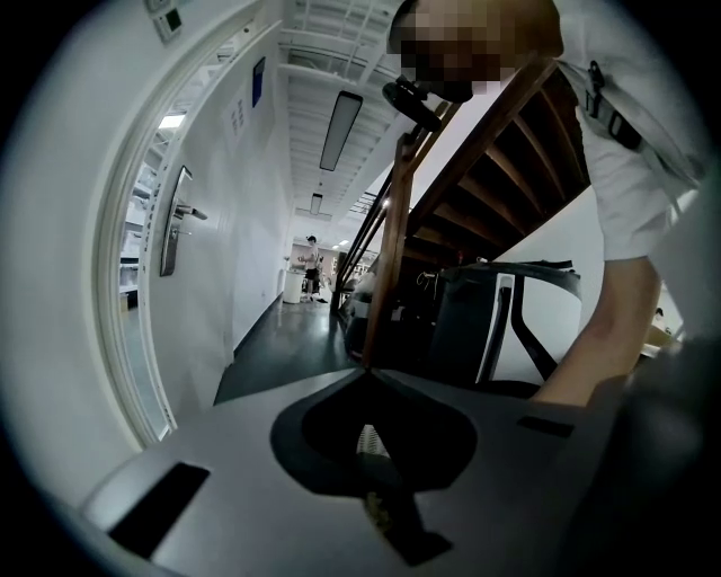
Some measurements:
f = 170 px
Operator: Compare the staircase @ (497, 170) with point (266, 234): which one is closer to the camera?
Robot: the staircase @ (497, 170)
Operator: Compare point (349, 144) with point (404, 135): which one is closer to the camera?
Robot: point (404, 135)
Operator: Compare point (489, 302) with point (279, 176): which one is closer to the camera?
Robot: point (489, 302)
